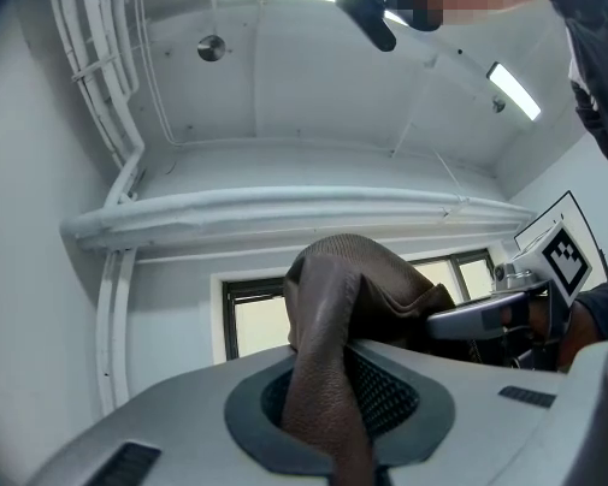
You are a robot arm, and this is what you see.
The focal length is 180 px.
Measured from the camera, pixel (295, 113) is 1.59 m away.
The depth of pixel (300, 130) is 1.76 m.
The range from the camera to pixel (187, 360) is 0.99 m.
